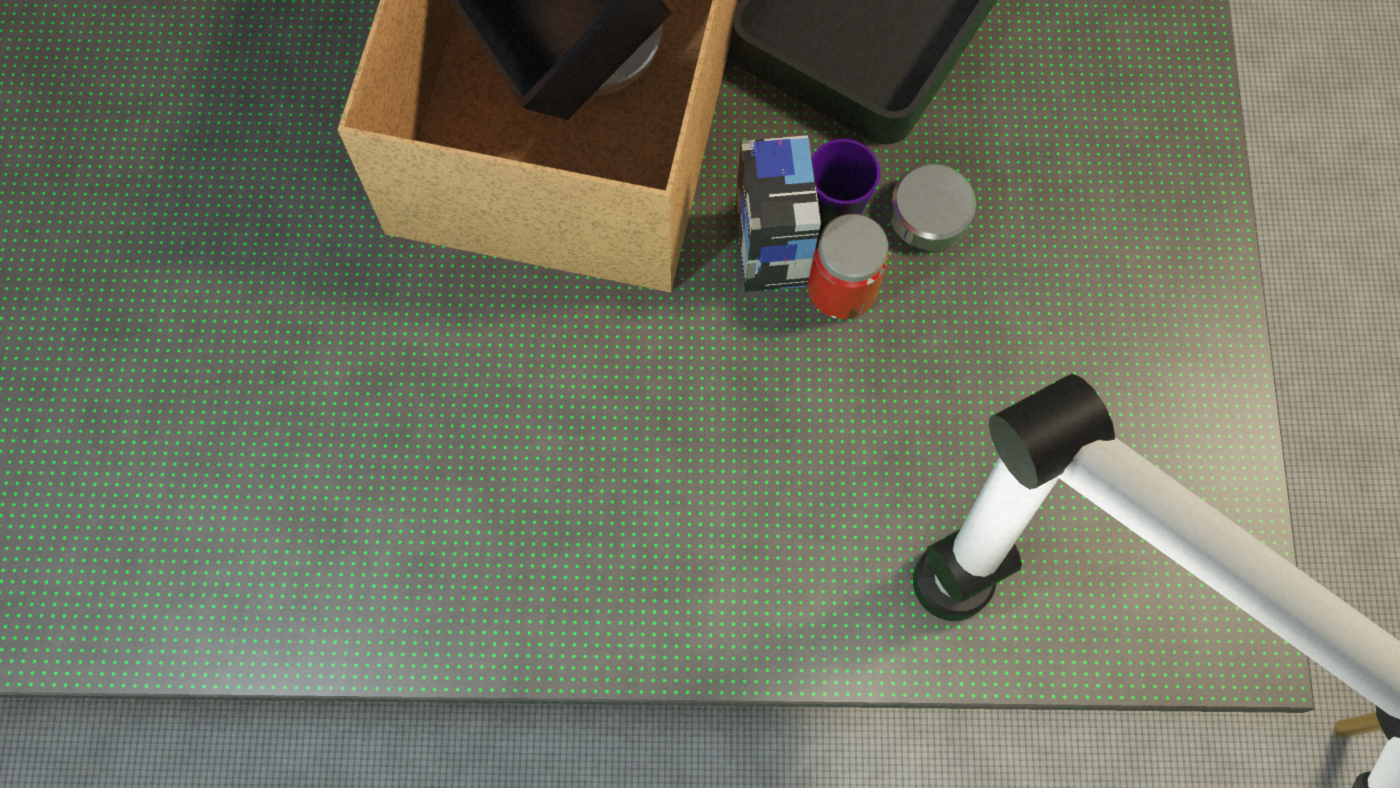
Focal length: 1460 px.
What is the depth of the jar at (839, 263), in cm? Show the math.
Real size ≈ 6.7 cm
Edges: (814, 255), (881, 277)
Apparent size = sqrt((881 - 814)^2 + (277 - 255)^2) = 71 px
Distance = focal length * real size / apparent size = 1460 * 6.7 / 71 = 137.8 cm
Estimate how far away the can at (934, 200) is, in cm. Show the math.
Real size ≈ 9.0 cm
Edges: (912, 245), (950, 168)
Apparent size = sqrt((950 - 912)^2 + (245 - 168)^2) = 86 px
Distance = focal length * real size / apparent size = 1460 * 9.0 / 86 = 152.8 cm
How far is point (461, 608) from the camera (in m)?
1.376
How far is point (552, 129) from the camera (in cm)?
153.4
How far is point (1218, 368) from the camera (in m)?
1.463
